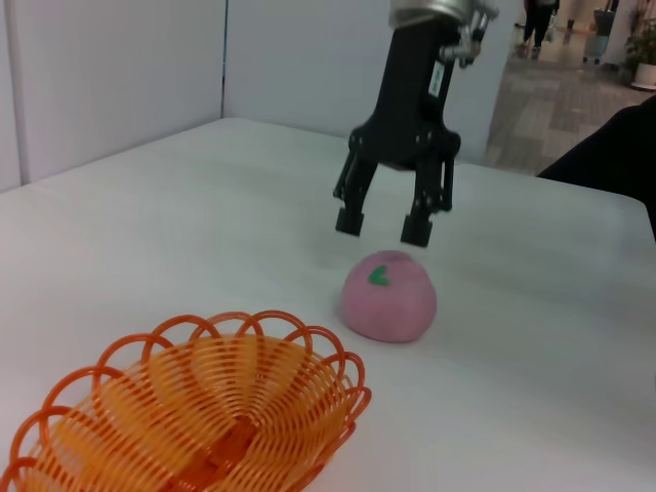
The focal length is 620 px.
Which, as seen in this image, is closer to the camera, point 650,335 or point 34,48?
point 650,335

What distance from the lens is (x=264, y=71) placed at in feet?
2.94

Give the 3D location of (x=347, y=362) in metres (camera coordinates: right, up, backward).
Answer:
(0.017, -0.073, -0.399)

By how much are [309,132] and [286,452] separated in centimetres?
65.1

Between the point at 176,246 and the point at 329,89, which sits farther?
the point at 329,89

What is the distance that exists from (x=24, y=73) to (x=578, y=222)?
0.57 m

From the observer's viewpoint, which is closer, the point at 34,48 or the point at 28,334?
the point at 28,334

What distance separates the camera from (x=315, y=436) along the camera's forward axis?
313 millimetres

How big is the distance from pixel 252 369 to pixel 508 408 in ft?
0.50

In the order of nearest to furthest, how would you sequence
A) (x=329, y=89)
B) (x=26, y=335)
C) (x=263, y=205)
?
(x=26, y=335) < (x=263, y=205) < (x=329, y=89)

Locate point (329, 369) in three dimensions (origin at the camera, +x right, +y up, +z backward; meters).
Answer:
(0.005, -0.068, -0.349)

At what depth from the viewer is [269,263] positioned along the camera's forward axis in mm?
513

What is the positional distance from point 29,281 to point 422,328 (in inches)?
11.19

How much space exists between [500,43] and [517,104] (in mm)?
2964

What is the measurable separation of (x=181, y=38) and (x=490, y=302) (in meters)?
0.53

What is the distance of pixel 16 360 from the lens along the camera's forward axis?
0.37 metres

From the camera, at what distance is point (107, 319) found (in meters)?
0.42

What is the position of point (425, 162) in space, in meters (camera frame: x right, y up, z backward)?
(0.066, 0.054, -0.392)

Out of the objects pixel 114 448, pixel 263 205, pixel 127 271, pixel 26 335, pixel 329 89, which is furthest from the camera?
pixel 329 89

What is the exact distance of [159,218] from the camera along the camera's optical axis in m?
0.58

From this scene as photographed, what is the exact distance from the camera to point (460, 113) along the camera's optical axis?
823 mm

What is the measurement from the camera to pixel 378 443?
0.33 metres

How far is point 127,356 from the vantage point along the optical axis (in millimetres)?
385
